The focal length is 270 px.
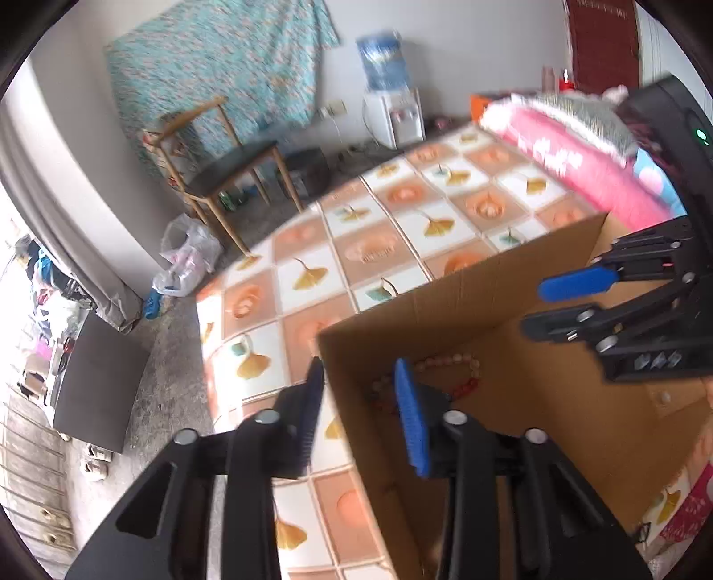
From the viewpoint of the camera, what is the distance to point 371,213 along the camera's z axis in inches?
16.00

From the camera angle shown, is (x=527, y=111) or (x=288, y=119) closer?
(x=527, y=111)

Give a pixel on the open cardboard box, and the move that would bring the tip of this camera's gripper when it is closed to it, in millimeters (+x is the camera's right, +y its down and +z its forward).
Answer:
(468, 286), offset (81, -45, 57)

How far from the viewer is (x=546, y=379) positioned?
0.209m

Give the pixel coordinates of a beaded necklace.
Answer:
(450, 373)

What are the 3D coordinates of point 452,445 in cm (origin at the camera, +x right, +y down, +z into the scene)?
(2.9, 4.3, 7.0)

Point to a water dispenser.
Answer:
(388, 94)

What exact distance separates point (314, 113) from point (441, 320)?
161.7 centimetres

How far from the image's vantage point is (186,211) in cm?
131.3

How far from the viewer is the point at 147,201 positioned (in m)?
1.098

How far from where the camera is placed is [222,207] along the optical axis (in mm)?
1429

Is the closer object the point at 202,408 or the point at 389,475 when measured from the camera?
the point at 389,475

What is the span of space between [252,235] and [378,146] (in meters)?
0.937

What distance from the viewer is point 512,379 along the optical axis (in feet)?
0.722

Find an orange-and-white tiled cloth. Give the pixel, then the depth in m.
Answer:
[379,232], 0.377 m

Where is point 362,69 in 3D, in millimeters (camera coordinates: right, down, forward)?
(33, -1349, 1186)

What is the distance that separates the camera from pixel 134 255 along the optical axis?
1024 millimetres

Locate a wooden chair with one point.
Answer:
(223, 170)

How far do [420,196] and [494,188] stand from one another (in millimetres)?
122

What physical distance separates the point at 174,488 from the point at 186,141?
5.555ft

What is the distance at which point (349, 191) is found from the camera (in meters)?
0.464

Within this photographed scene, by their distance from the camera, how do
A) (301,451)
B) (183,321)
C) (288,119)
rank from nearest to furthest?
(301,451), (183,321), (288,119)
